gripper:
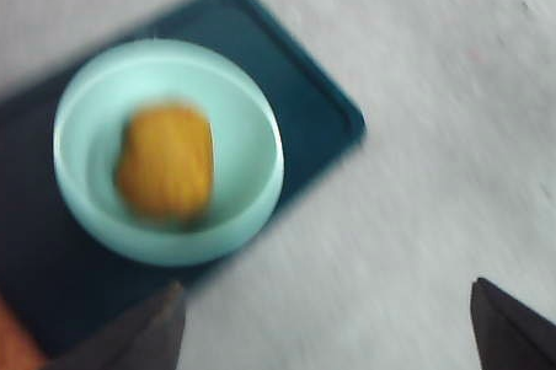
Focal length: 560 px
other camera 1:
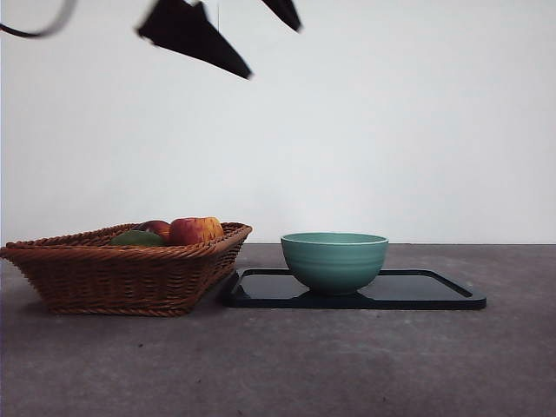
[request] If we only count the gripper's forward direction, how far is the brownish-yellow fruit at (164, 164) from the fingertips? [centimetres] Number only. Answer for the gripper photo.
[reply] 19.0
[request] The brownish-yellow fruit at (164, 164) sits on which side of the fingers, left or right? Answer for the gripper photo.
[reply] left
